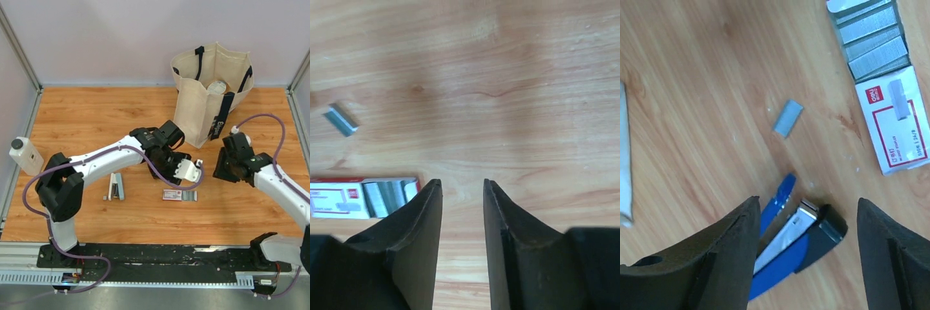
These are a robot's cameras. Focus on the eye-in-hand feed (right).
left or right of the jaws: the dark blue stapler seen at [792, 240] Left.
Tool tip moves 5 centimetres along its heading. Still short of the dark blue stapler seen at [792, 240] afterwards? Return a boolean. False
